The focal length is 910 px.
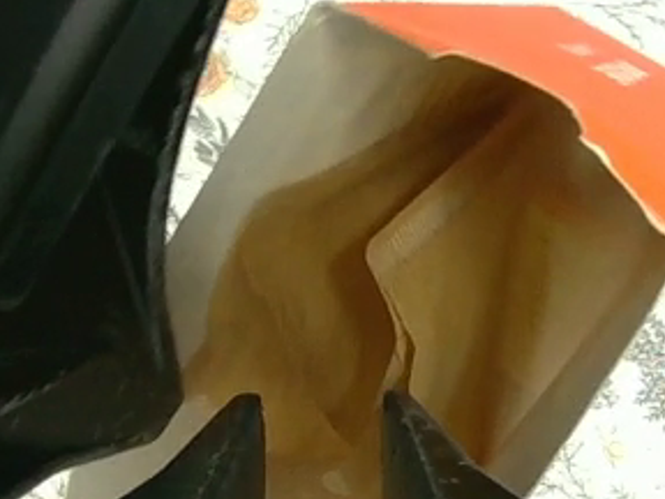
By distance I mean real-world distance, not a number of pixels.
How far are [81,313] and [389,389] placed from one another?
0.179ft

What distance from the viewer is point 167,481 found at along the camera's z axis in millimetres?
102

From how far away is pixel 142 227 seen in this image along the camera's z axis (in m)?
0.110

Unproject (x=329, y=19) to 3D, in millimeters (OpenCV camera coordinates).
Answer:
(0, -30, 119)

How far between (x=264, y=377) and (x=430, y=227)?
1.59 inches

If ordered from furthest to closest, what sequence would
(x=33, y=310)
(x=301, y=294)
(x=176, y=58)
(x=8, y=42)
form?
(x=301, y=294) → (x=33, y=310) → (x=176, y=58) → (x=8, y=42)

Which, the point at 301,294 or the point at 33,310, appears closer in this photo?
the point at 33,310

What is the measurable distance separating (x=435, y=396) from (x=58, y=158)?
0.316ft

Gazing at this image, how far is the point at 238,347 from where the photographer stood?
0.504ft

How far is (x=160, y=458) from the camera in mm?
162

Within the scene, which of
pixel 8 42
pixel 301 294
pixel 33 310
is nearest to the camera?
pixel 8 42

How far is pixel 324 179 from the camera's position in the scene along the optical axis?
13.2 cm

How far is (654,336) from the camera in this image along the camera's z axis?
41.2 centimetres

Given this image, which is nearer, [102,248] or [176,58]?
[176,58]

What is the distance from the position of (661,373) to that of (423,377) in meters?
0.291

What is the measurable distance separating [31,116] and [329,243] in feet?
0.278

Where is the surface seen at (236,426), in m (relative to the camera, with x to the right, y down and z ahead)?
(-0.013, 0.025, 0.124)

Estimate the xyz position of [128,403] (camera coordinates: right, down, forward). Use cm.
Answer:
(-3.3, 2.5, 14.4)

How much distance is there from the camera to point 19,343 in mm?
113

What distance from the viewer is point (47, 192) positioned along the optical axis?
0.226 ft

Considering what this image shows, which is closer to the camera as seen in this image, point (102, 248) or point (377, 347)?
point (102, 248)

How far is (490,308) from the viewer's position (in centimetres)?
14.5

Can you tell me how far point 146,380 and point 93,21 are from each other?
0.300 ft
